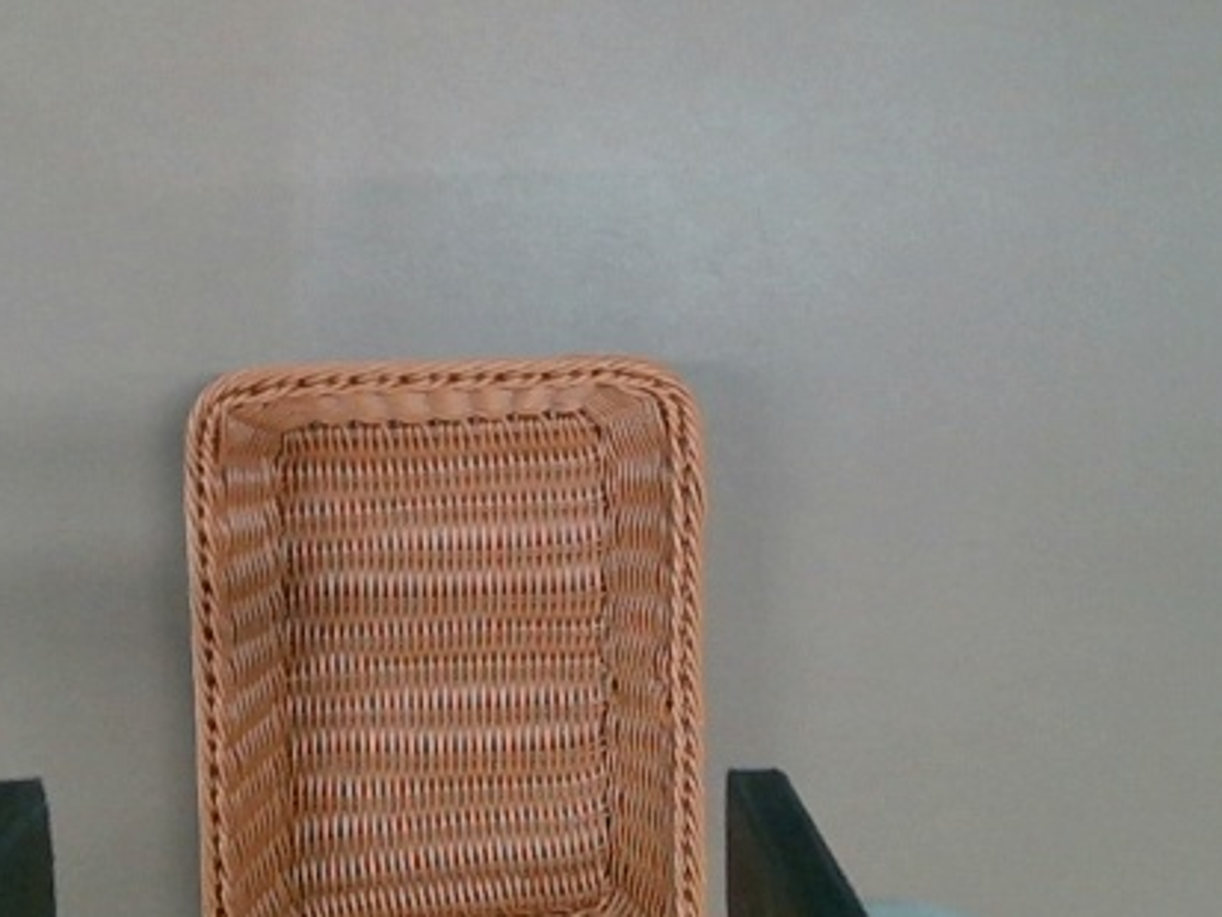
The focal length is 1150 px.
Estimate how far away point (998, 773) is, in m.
0.620
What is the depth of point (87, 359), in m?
0.597
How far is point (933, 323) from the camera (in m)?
0.604
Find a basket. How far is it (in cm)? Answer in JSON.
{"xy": [448, 551], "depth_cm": 60.3}
